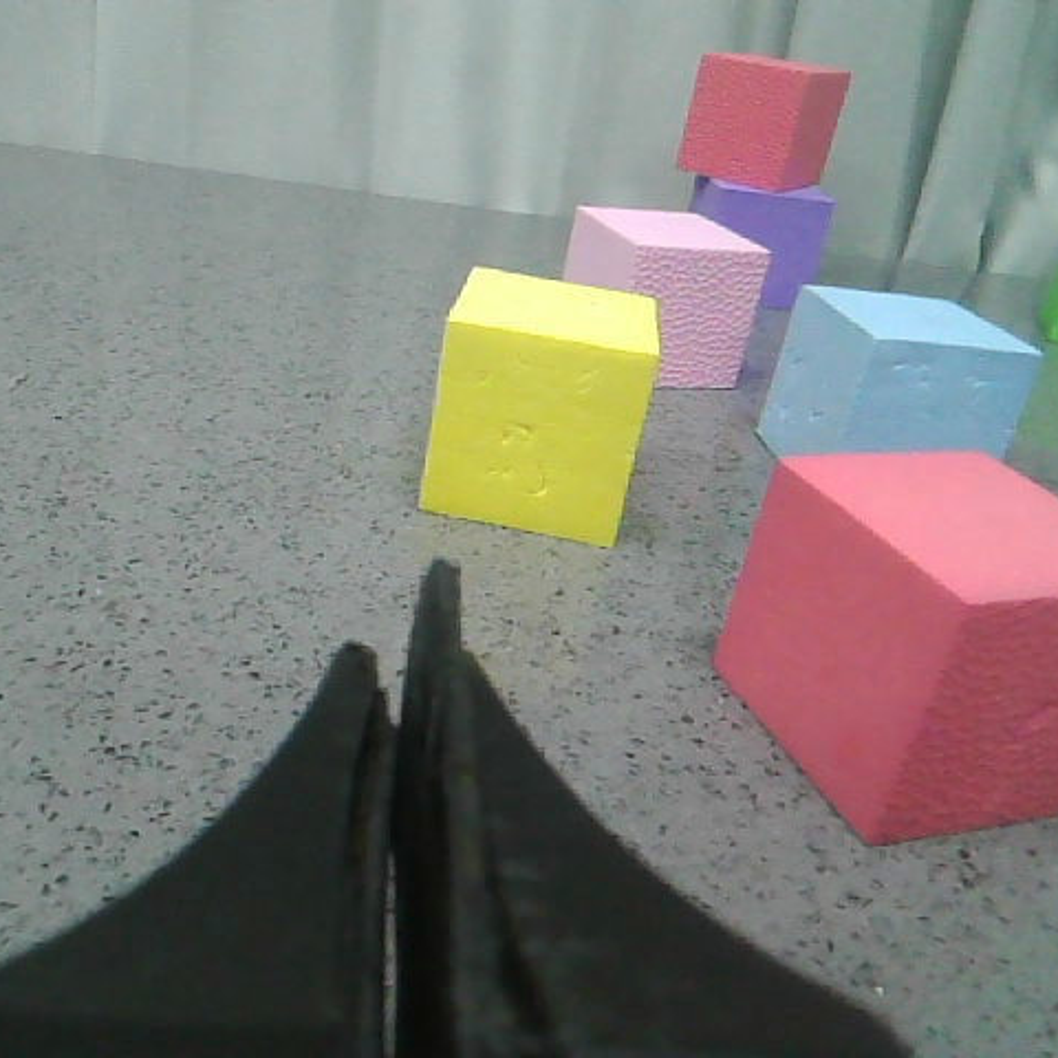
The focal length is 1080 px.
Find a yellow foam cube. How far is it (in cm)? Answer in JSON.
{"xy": [549, 364], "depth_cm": 30.1}
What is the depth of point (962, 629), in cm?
19.9
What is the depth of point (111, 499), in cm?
31.0
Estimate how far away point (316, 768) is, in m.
0.09
